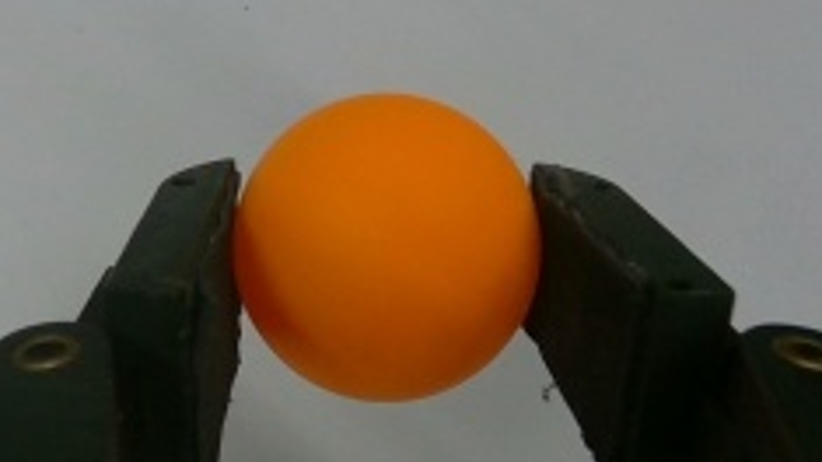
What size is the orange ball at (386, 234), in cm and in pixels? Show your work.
Physical size ≈ 3.6 cm
Endpoints: (386, 96), (386, 397)
Apparent size = 397 − 96 = 301 px
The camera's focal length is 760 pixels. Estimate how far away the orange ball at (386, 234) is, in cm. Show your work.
Distance from the camera = focal length × physical size / apparent size = 760 × 3.6 / 301 = 9.1 cm
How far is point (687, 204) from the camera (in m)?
0.207
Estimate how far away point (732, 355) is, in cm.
7.0
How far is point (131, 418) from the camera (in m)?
0.074
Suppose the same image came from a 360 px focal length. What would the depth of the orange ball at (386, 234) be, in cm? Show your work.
Distance from the camera = focal length × physical size / apparent size = 360 × 3.6 / 301 = 4.3 cm
